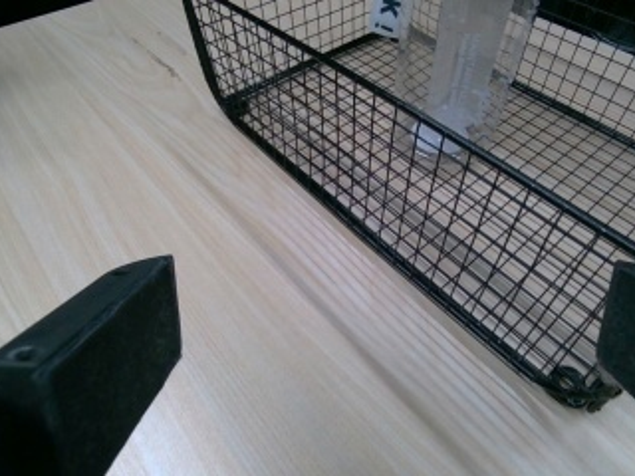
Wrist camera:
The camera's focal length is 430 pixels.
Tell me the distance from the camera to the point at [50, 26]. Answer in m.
Close to 0.454 metres.
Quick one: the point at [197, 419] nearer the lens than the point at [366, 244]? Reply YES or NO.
YES
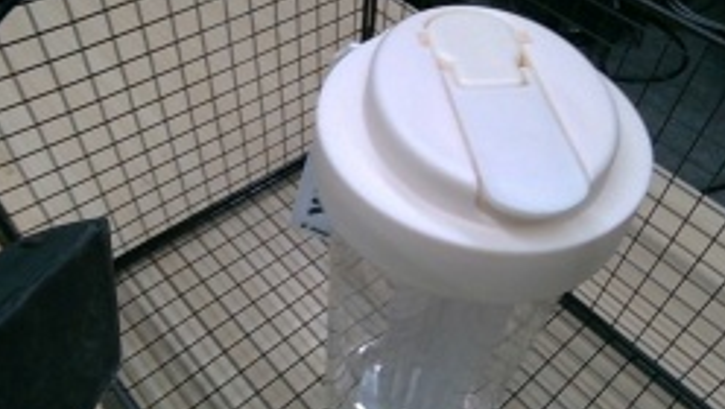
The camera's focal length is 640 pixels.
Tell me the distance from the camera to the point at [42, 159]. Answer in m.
Close to 0.372 metres.
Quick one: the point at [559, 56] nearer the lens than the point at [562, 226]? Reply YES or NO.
NO
